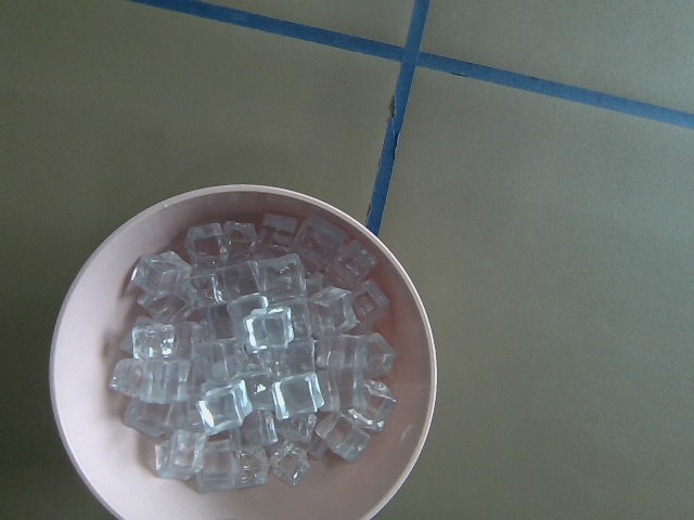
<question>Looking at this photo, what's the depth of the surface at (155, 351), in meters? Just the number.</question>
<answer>0.297</answer>
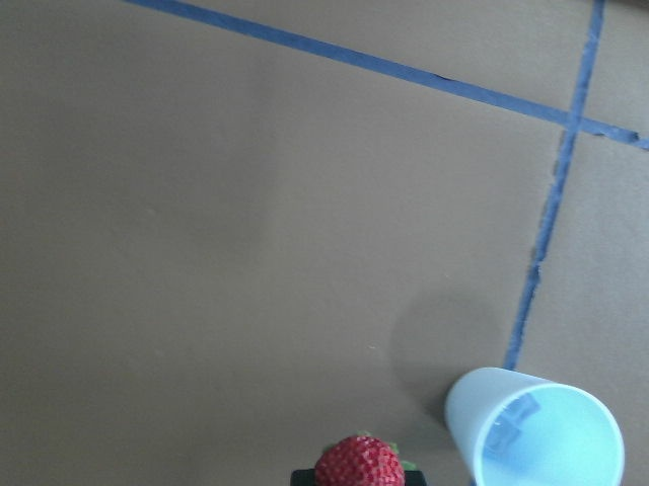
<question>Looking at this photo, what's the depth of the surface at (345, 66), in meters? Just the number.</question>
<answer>0.307</answer>
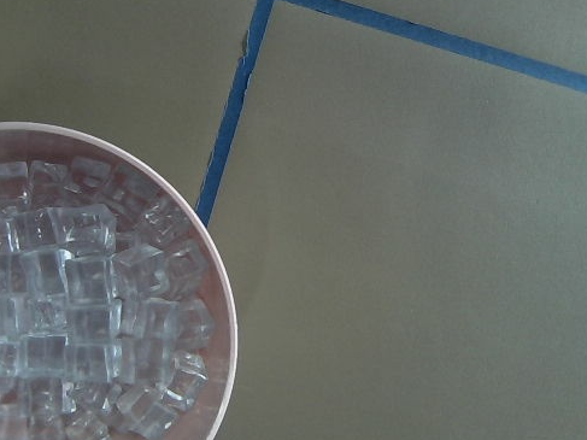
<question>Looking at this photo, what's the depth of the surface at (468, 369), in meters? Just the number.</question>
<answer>0.367</answer>
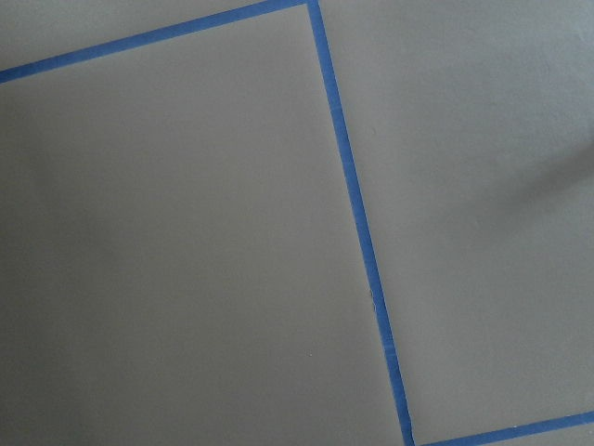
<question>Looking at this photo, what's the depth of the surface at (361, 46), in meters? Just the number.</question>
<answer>0.355</answer>
